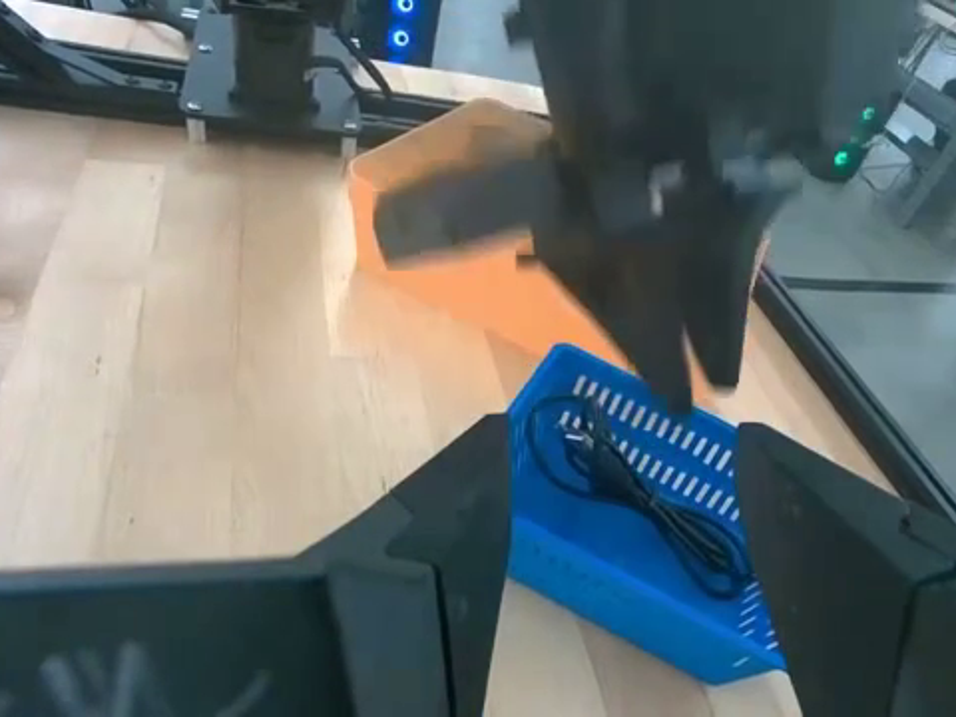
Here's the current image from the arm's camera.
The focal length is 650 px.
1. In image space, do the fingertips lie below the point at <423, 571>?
No.
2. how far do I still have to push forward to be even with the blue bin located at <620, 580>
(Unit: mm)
108 millimeters.
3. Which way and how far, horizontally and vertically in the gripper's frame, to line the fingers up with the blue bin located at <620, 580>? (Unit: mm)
Right by 6 millimeters, down by 112 millimeters.
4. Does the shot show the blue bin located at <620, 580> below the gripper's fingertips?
Yes.
